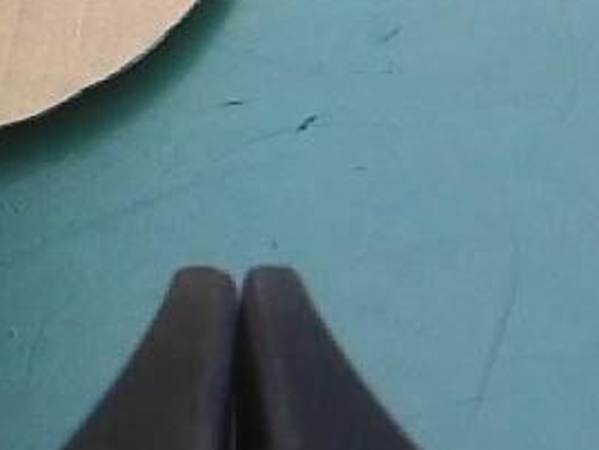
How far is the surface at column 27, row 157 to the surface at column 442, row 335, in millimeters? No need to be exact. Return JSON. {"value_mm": 100}
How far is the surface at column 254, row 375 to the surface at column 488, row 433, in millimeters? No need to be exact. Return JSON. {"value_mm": 141}
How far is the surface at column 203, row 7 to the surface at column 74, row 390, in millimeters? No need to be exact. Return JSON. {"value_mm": 95}
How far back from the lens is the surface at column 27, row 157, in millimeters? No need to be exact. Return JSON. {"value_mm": 250}
